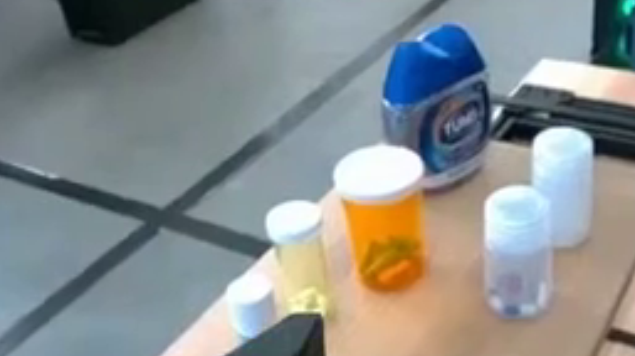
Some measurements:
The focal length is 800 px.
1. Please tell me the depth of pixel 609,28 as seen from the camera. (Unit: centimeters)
216 centimeters.
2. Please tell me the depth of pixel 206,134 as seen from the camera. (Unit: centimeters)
269 centimeters.
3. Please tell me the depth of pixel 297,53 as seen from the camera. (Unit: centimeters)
312 centimeters.
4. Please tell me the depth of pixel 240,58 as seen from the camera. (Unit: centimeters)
316 centimeters.
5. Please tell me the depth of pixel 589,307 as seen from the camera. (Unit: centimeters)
39 centimeters.
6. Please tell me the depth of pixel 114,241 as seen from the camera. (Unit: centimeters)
226 centimeters.
